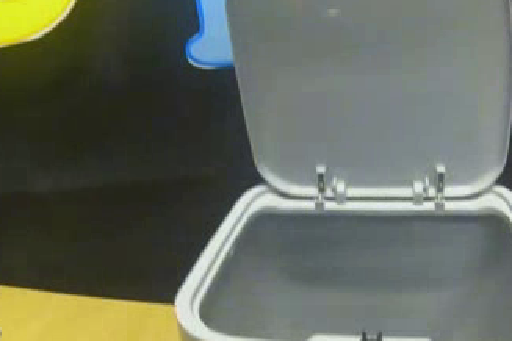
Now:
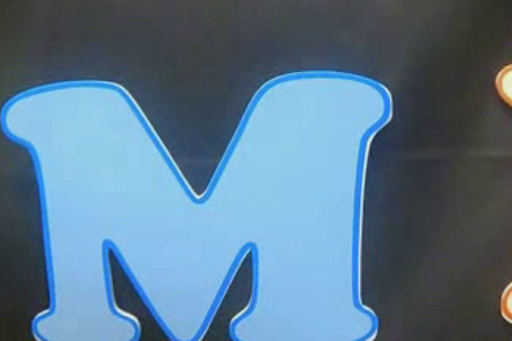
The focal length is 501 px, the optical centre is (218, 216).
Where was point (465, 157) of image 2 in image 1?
out of view
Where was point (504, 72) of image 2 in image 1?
out of view
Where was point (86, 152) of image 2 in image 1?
out of view
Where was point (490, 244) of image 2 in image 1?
out of view
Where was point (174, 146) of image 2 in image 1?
out of view
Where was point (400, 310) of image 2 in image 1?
hidden
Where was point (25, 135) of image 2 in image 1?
out of view
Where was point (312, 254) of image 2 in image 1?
out of view
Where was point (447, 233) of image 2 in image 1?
out of view
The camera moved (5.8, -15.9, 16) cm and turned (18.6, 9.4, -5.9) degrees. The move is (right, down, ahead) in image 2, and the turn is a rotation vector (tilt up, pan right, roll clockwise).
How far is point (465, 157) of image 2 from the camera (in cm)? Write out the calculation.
Match in image 1: out of view, so can't triangulate
Depth by eye ≈ 40.4 cm
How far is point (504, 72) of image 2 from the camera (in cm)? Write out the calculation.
Match in image 1: out of view, so can't triangulate
Depth by eye ≈ 39.0 cm
